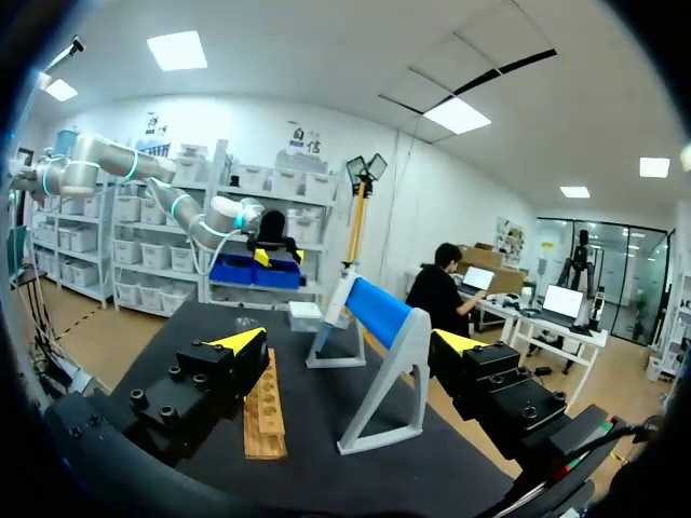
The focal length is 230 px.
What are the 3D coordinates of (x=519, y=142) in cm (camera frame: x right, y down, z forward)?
(223.0, -143.4, 211.4)

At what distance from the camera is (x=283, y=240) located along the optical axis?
1.959 ft

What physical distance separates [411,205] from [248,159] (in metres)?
2.145

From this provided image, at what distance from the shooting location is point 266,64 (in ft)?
5.046

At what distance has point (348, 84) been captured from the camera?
1.890 m

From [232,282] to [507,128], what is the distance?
339.7cm

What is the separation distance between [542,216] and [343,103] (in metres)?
5.366

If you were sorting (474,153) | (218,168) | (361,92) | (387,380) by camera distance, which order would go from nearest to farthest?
1. (387,380)
2. (218,168)
3. (361,92)
4. (474,153)

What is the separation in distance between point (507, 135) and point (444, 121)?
2.875 ft

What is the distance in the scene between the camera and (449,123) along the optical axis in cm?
223.9

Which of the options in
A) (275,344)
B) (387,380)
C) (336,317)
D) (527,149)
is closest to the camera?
(387,380)

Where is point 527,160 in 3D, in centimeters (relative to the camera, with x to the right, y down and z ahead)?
(269.4, -139.6, 246.8)

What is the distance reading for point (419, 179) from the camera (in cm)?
297.3

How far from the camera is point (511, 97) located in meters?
1.371

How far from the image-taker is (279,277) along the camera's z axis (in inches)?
76.01

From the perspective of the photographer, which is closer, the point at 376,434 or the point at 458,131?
the point at 376,434

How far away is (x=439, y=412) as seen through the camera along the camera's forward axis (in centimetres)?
122.2

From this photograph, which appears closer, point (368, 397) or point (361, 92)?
point (368, 397)

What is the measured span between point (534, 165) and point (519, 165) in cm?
27.9

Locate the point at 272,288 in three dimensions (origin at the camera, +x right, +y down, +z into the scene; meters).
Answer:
(-0.693, 0.327, 1.945)

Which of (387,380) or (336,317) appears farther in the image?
(336,317)

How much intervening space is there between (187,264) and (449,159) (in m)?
3.736

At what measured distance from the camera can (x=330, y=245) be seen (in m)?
2.146
